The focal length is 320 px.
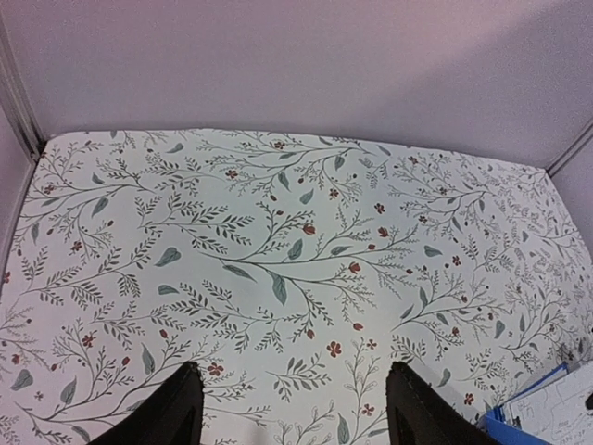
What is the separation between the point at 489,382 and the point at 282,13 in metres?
0.541

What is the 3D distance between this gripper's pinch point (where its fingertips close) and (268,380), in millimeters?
227

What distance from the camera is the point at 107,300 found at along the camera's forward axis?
0.955ft

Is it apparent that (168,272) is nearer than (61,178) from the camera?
Yes

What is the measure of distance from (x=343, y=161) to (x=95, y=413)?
18.17 inches

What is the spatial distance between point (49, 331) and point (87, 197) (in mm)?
174

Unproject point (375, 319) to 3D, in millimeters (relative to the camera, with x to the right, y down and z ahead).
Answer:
(96, 119, 349)

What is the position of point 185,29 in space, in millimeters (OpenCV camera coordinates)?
(-129, -226, 318)

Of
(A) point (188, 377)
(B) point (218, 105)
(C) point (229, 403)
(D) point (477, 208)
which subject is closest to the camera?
(A) point (188, 377)

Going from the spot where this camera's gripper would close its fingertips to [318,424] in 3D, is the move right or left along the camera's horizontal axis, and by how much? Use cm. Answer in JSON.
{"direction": "right", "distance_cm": 2.4}

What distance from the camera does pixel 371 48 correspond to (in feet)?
1.240

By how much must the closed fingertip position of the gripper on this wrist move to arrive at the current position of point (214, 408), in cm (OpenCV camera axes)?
(-7.7, 13.2, 16.9)

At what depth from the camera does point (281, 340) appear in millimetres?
314

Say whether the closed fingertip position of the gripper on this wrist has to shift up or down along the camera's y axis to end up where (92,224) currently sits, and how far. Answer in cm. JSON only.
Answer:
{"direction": "up", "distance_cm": 4.4}

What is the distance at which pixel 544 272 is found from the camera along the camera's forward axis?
0.460 metres

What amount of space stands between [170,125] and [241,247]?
0.750ft

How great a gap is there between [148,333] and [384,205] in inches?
13.80

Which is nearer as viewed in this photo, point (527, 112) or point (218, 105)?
point (218, 105)

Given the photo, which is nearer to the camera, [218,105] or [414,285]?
[414,285]

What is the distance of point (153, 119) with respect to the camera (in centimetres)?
42.2

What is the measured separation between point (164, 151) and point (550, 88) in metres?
0.716

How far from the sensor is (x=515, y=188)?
571 millimetres

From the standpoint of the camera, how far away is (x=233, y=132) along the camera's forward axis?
0.459 meters

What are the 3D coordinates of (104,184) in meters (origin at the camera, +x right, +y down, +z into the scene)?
(-0.249, -0.044, 0.363)

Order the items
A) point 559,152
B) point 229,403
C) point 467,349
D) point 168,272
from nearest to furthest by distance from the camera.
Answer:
1. point 229,403
2. point 168,272
3. point 467,349
4. point 559,152

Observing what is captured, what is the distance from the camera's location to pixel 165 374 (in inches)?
10.57

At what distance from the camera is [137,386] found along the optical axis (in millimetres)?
254
